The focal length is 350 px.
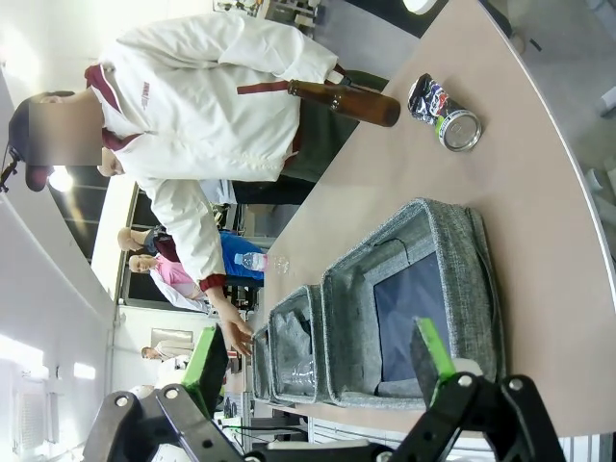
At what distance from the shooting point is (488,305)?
0.32m

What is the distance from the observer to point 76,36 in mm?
2988

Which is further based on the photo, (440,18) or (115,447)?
(440,18)

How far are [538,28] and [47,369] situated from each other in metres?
4.34

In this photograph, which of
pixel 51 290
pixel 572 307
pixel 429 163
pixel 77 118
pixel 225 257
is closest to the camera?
pixel 572 307

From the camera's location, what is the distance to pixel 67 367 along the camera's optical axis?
3029 millimetres

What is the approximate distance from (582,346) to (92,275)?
5.12 metres

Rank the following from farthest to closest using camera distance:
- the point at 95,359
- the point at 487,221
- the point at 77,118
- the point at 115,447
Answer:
the point at 95,359 → the point at 77,118 → the point at 487,221 → the point at 115,447

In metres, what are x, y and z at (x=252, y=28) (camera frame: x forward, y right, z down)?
(0.594, -0.110, -0.412)

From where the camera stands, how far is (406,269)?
495 millimetres

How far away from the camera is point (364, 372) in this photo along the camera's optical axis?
54.0 centimetres

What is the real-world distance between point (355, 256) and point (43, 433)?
134.85 inches

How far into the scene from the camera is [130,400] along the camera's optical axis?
88mm

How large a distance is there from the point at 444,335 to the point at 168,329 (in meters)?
5.99

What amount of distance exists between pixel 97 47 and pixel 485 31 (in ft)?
14.83

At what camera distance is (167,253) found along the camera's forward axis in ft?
7.67

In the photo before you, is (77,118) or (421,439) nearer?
(421,439)

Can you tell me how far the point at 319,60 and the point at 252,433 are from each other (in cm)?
233.4

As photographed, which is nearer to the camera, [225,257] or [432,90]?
[432,90]

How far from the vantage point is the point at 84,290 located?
380.0 cm

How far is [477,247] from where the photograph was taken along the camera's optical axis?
34.9 centimetres

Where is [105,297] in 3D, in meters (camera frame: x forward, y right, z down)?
(4.858, -3.244, 0.958)

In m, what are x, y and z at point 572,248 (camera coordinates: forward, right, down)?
(0.259, 0.245, 0.010)
